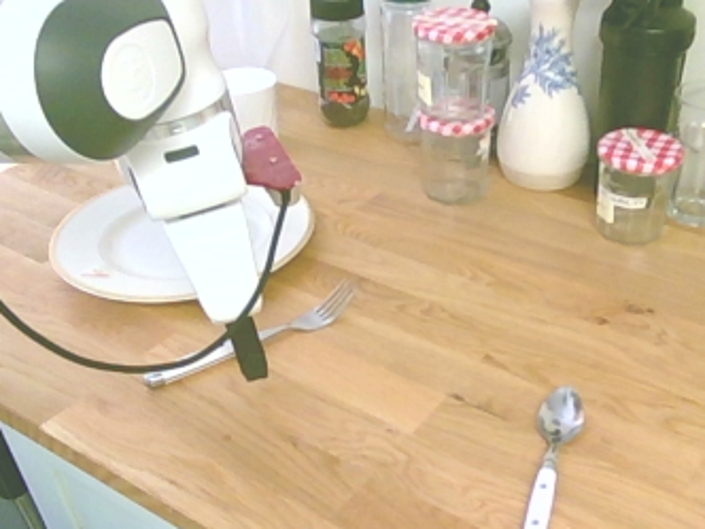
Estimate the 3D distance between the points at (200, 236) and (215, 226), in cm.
1.1
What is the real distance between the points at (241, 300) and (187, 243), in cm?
5.1
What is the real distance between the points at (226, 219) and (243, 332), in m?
0.113
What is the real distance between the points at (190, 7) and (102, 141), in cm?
12.0
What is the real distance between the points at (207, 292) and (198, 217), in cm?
4.8
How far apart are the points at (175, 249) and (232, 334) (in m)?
0.106
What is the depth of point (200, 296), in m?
0.542
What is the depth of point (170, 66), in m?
0.472
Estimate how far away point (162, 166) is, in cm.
52.2
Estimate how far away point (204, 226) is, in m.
0.527
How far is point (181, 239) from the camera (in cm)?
52.4
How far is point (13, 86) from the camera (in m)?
0.419
